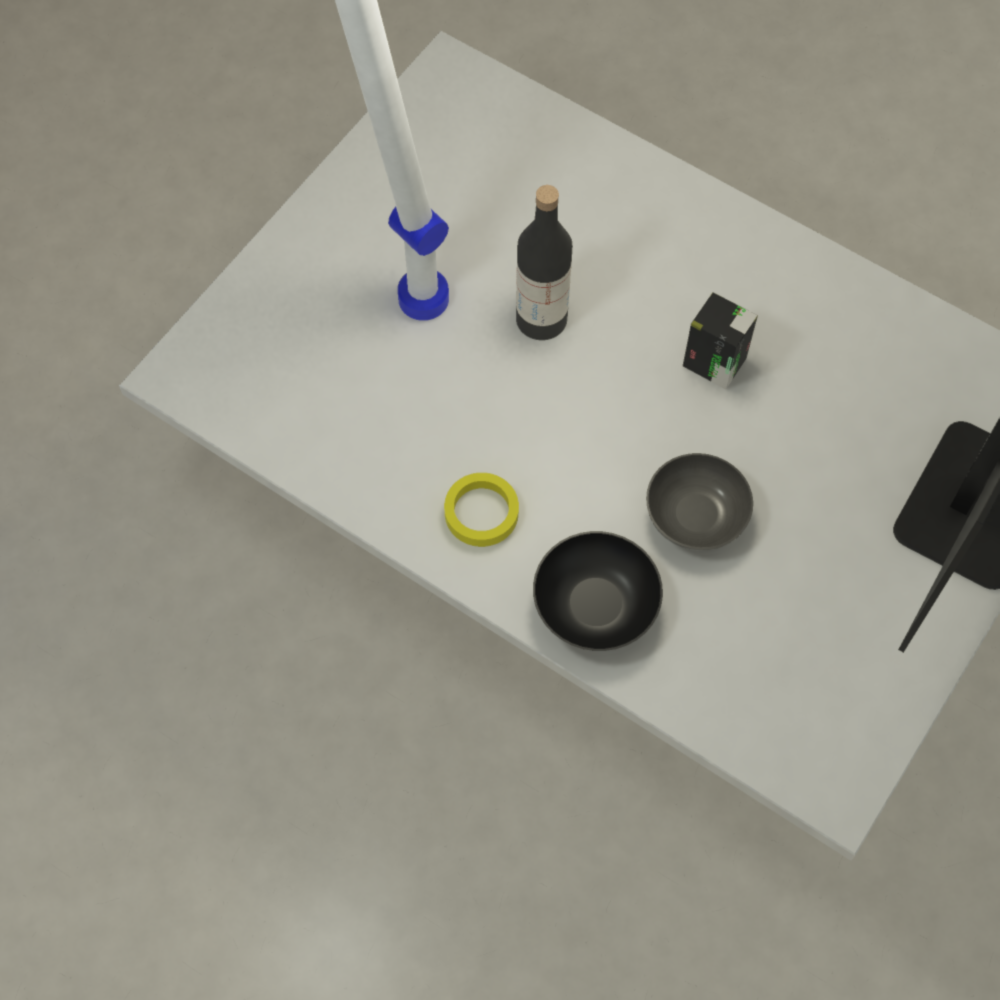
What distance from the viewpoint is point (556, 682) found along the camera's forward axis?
2859mm

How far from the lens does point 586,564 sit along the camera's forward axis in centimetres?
224.3

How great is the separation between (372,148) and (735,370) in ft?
2.211

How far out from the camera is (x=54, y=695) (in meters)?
2.846

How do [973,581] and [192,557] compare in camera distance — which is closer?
[973,581]

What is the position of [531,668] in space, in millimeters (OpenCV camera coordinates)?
(55, 292, 2870)

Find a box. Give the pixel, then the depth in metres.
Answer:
[719, 340], 2.279 metres

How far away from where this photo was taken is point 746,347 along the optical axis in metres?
2.345

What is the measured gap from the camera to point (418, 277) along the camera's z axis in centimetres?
234.7

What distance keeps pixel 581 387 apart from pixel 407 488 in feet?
0.967

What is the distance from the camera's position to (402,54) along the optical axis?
347.0 cm

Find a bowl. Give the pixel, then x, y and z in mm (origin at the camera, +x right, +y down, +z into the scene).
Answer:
[597,591], at (132, 123, 2231)

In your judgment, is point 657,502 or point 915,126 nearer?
point 657,502

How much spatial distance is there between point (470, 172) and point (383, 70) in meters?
0.637

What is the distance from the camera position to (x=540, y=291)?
2.294 metres

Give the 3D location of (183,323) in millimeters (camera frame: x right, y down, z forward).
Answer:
(-463, -258, 2421)

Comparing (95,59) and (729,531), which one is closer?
(729,531)

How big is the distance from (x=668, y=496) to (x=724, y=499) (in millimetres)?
78

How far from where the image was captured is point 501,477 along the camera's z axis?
7.494 feet
